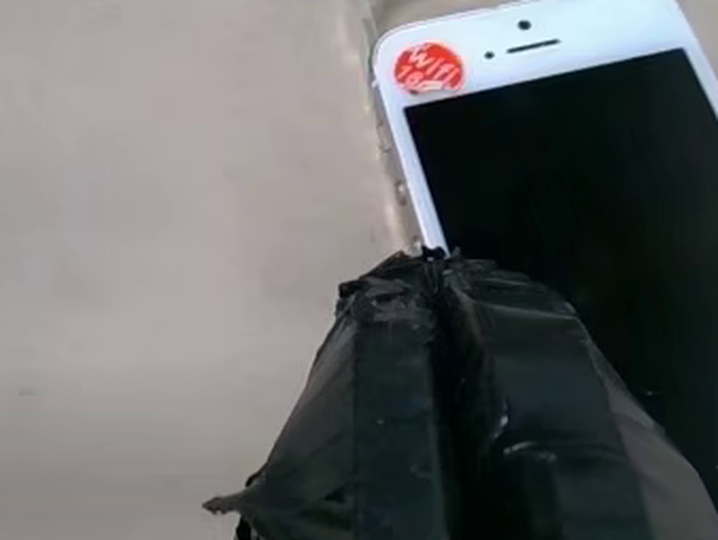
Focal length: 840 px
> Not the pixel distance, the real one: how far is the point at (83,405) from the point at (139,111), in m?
approx. 0.053 metres
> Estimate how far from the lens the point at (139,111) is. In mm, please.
approx. 150 millimetres
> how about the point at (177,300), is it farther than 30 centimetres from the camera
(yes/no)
no
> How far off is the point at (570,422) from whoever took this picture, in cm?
approx. 6.4 centimetres
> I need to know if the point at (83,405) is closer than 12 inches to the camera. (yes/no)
yes
